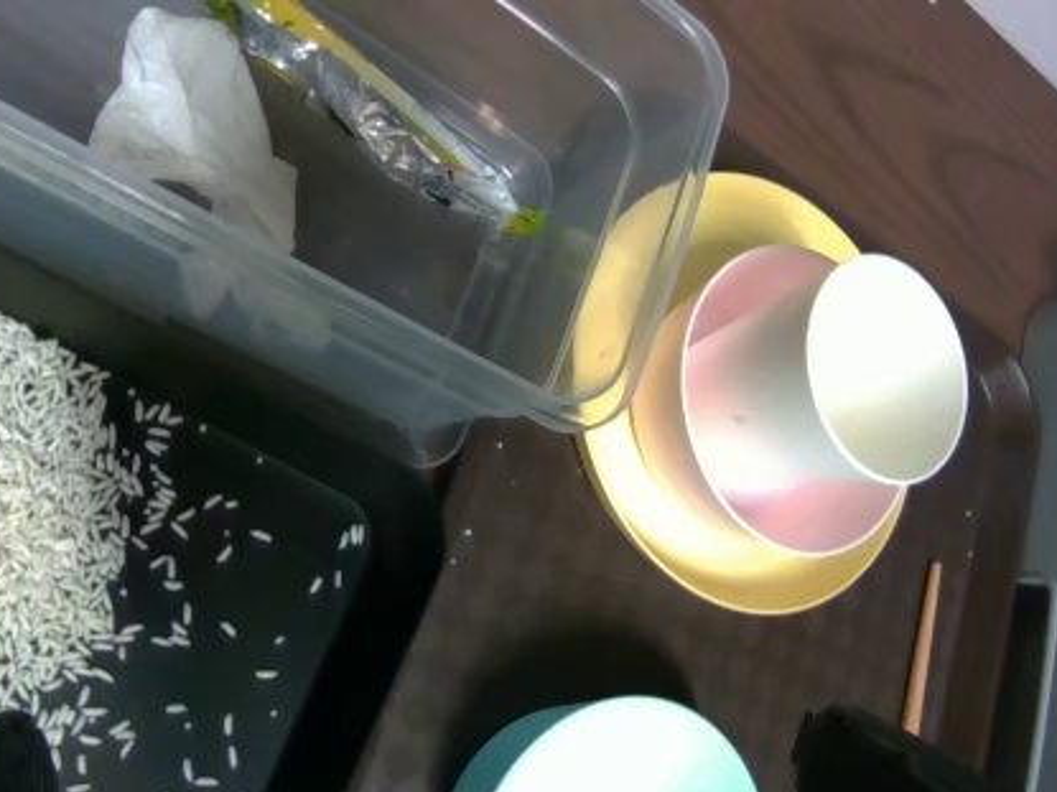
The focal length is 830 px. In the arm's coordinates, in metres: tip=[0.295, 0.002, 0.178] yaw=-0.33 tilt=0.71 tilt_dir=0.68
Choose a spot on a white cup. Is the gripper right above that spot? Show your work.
White cup: pixel (834, 396)
Where the gripper would land: (174, 634)
Error right in the image ~ 0.199 m
Error up in the image ~ 0.079 m
Image right, in the arm's axes = (cos(yaw), sin(yaw)) = (cos(-0.33), sin(-0.33)) = (0.946, -0.324)
Image up, in the arm's axes = (-sin(yaw), cos(yaw)) = (0.324, 0.946)
Move = error right * image right + error up * image up = 0.199 * (0.946, -0.324) + 0.079 * (0.324, 0.946) = (0.214, 0.010) m
New position = tip + move = (0.295, 0.002) + (0.214, 0.010) = (0.509, 0.012) m
Distance to move = sqrt(0.214**2 + 0.010**2) = 0.214 m
Lined up (within 0.02 m)? 0.214 >= 0.02, so no
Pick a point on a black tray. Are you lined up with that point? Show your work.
Black tray: pixel (314, 485)
Where the gripper would land: (174, 634)
Error right in the image ~ 0.045 m
Error up in the image ~ 0.049 m
Image right, in the arm's axes = (cos(yaw), sin(yaw)) = (cos(-0.33), sin(-0.33)) = (0.946, -0.324)
Image up, in the arm's axes = (-sin(yaw), cos(yaw)) = (0.324, 0.946)
Move = error right * image right + error up * image up = 0.045 * (0.946, -0.324) + 0.049 * (0.324, 0.946) = (0.058, 0.032) m
New position = tip + move = (0.295, 0.002) + (0.058, 0.032) = (0.353, 0.034) m
Distance to move = sqrt(0.058**2 + 0.032**2) = 0.066 m
Lined up (within 0.02 m)? 0.066 >= 0.02, so no
